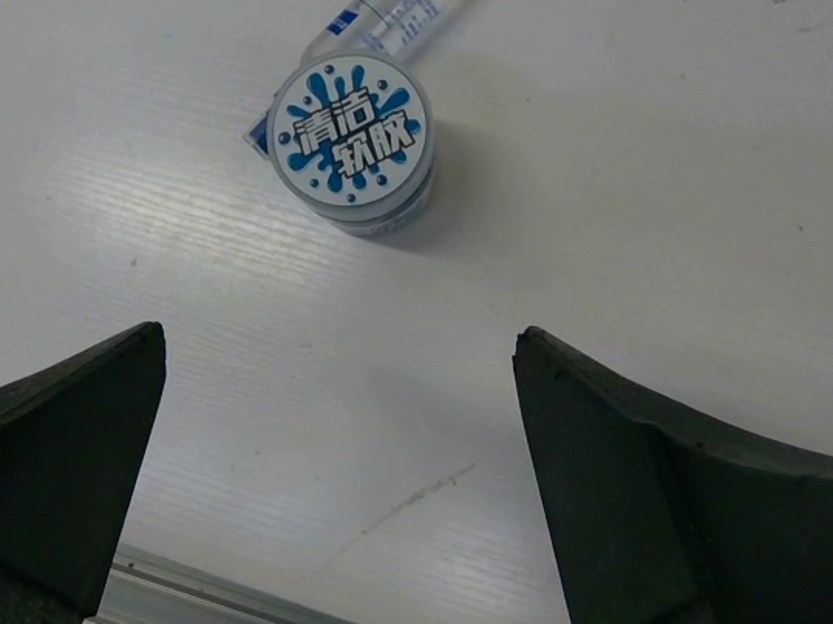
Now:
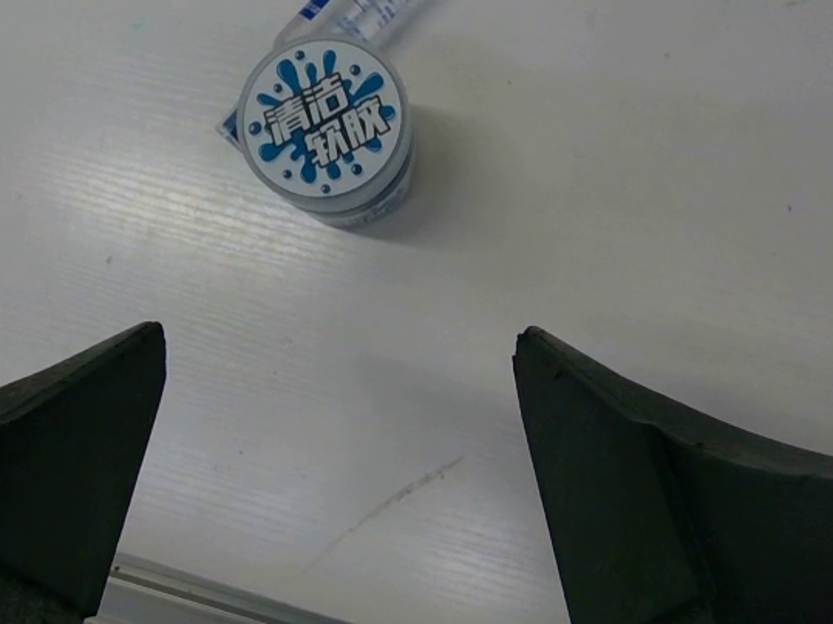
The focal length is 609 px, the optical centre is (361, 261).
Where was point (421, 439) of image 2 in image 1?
[434, 445]
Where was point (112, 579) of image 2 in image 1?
[129, 577]
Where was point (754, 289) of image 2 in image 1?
[765, 307]
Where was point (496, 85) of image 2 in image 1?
[515, 102]
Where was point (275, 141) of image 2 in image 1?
[304, 151]
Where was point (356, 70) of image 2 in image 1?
[383, 84]
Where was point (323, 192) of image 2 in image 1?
[349, 201]
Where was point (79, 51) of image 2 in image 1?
[111, 60]
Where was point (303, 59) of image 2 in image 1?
[332, 73]
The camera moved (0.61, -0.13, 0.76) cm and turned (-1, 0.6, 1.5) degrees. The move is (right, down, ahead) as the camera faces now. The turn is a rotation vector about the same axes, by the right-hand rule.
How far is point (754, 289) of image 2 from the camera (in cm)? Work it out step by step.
Match in image 1: (765, 307)
Lens distortion: small
With the camera's turn undone = (765, 307) rotated by (1, -0.6, -1.5) degrees = (756, 286)
Disparity in y = 286 - 289 = -3 px, too small to triangulate
Depth by eye ≈ 26.3 cm
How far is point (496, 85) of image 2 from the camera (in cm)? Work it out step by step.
Match in image 1: (515, 102)
Lens distortion: small
With the camera's turn undone = (515, 102) rotated by (1, -0.6, -1.5) degrees = (505, 87)
Disparity in x = 505 - 496 = 9 px, too small to triangulate
Depth by eye ≈ 28.2 cm
